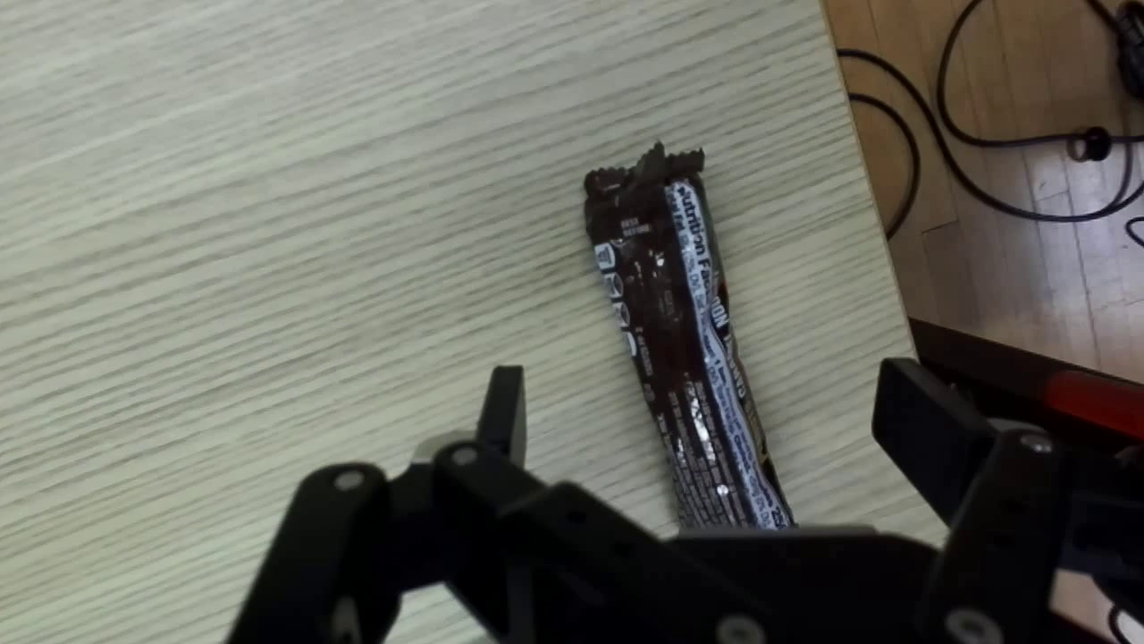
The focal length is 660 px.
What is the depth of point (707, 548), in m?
0.090
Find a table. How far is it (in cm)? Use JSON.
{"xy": [312, 224], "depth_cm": 18.7}
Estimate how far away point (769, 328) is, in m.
0.207
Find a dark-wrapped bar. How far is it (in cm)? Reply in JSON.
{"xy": [685, 358], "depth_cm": 17.8}
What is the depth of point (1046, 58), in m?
0.989
